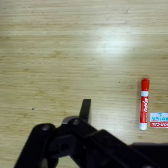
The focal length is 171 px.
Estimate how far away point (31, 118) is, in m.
0.467
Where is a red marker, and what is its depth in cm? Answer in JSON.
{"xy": [144, 109], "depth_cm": 38.9}
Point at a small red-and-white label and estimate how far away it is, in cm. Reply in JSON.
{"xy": [161, 120], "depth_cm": 40.7}
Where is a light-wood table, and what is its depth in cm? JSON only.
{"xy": [50, 58], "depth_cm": 42.4}
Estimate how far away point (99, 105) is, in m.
0.426
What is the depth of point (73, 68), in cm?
41.8
